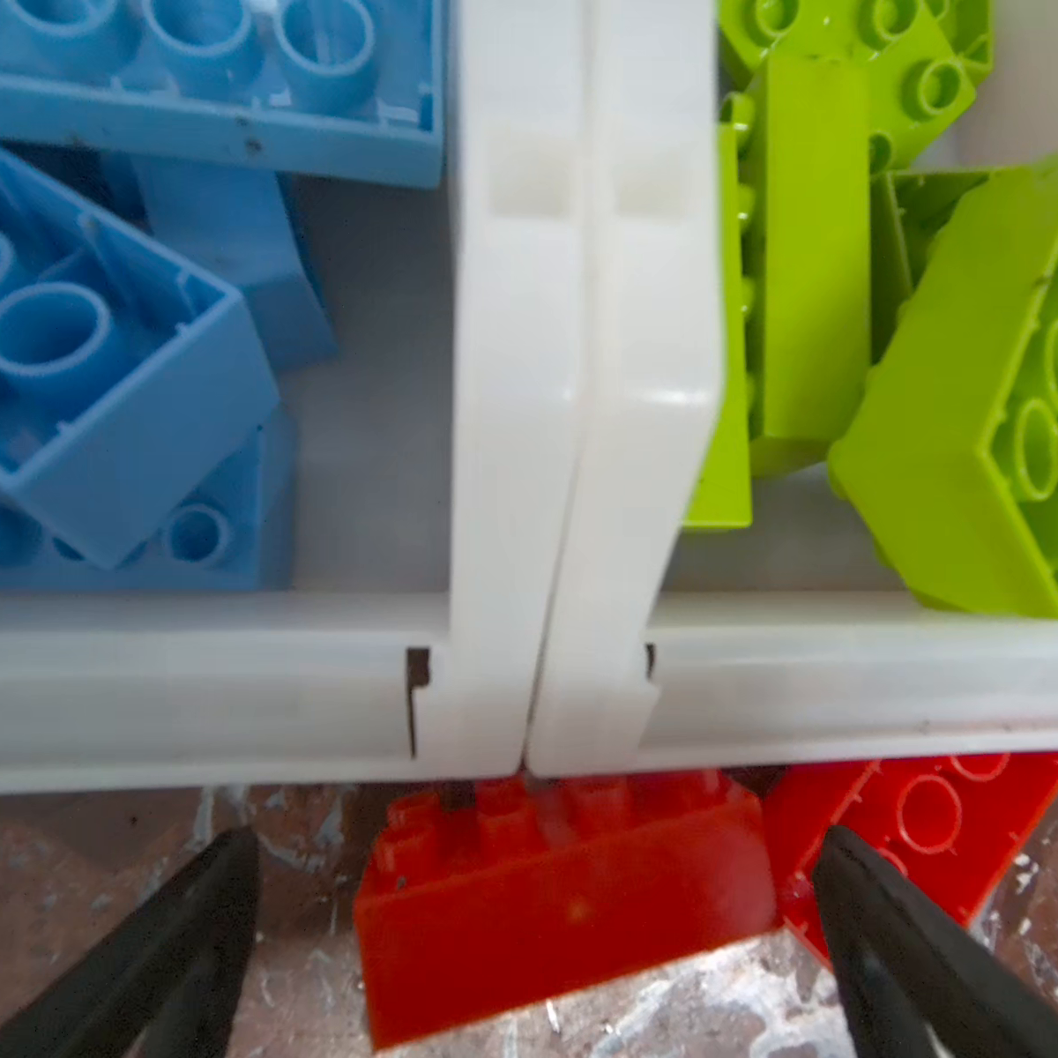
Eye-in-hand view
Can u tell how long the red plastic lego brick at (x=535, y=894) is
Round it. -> Roughly 6 cm.
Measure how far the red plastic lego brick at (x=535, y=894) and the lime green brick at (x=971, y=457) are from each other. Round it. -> approx 8 cm
